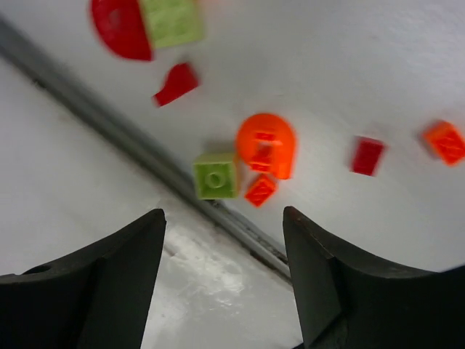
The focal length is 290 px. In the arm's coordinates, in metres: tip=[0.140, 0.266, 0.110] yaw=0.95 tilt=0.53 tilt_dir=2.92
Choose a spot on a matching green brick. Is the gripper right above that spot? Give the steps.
Matching green brick: pixel (215, 170)
Going straight down, the gripper lands at: (249, 164)
Offset right in the picture ≈ -0.025 m
Offset up in the picture ≈ -0.004 m
Picture right, in the arm's axes = (cos(yaw), sin(yaw)) = (cos(0.95), sin(0.95)) = (0.582, 0.813)
Picture up, in the arm's axes = (-sin(yaw), cos(yaw)) = (-0.813, 0.582)
Move = offset right × picture right + offset up × picture up = -0.025 × (0.582, 0.813) + (-0.004) × (-0.813, 0.582) = (-0.011, -0.023) m
Goal = tip + move = (0.140, 0.266) + (-0.011, -0.023) = (0.129, 0.243) m
Length of the move = √((-0.011)² + (-0.023)²) = 0.025 m
Lined up (within 0.02 m)? 0.025 ≥ 0.02, so no
